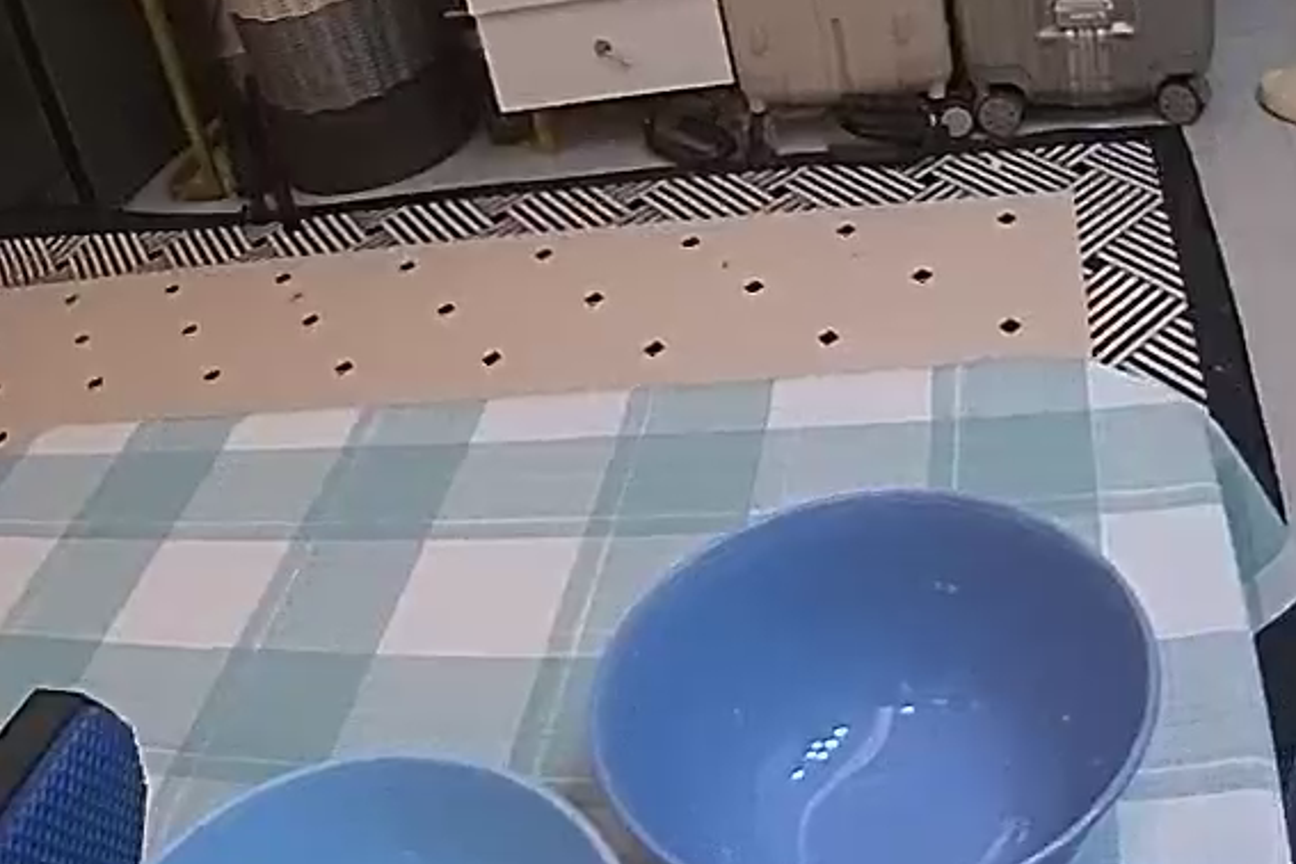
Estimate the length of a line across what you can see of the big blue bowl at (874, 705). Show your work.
True size ≈ 19.5 cm
Opposite edges: (608, 795), (1139, 610)
Size in the image = sqrt((1139 - 608)^2 + (795 - 610)^2) = 562 px
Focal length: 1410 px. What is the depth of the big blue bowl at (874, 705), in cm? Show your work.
Distance = focal length * true size / size in the image = 1410 * 19.5 / 562 = 48.9 cm
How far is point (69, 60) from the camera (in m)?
2.330
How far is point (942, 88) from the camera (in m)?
2.122
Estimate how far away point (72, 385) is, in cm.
198.2
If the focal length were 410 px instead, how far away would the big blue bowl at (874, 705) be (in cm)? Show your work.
Distance = focal length * true size / size in the image = 410 * 19.5 / 562 = 14.2 cm
